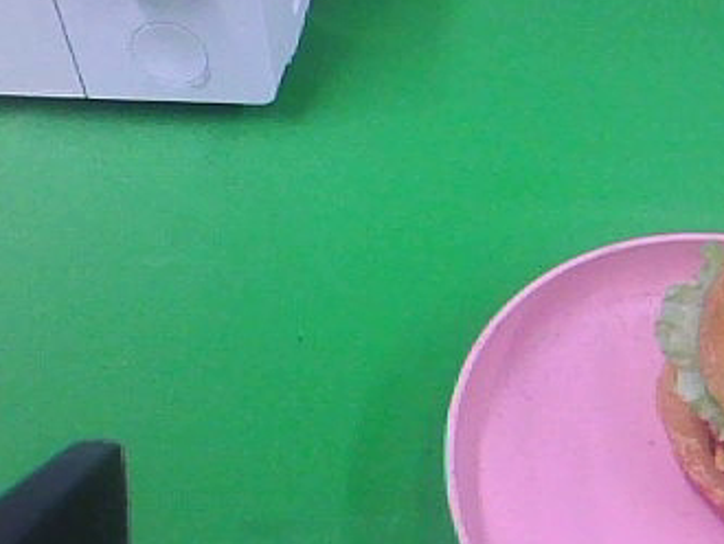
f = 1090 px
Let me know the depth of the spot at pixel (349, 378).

425 mm

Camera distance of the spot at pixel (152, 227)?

491 mm

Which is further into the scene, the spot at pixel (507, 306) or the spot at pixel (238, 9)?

the spot at pixel (238, 9)

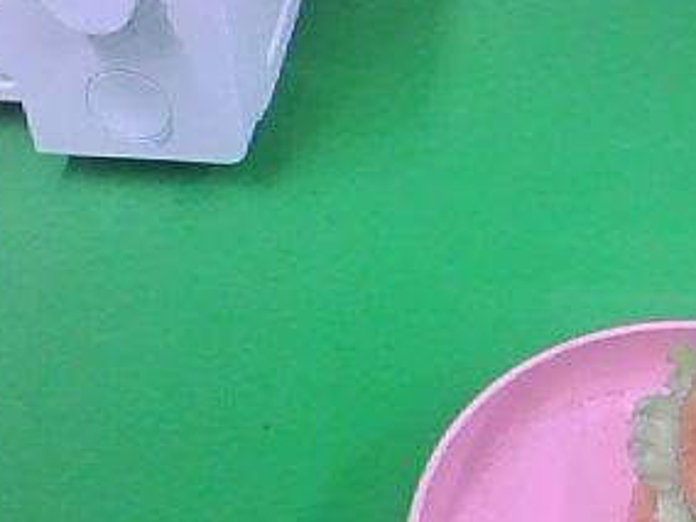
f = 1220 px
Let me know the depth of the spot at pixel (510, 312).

478 mm

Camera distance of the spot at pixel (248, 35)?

513 mm

